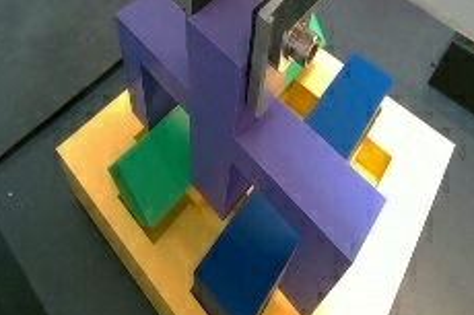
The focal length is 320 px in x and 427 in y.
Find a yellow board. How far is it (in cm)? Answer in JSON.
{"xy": [99, 173], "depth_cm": 23.8}
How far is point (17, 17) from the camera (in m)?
0.306
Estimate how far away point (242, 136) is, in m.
0.152
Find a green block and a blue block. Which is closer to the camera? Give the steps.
Green block: at (155, 173), depth ≈ 20.8 cm
Blue block: at (254, 256), depth ≈ 18.3 cm
Depths: 18.3 < 20.8
Closer: blue block
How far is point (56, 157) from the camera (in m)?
0.307
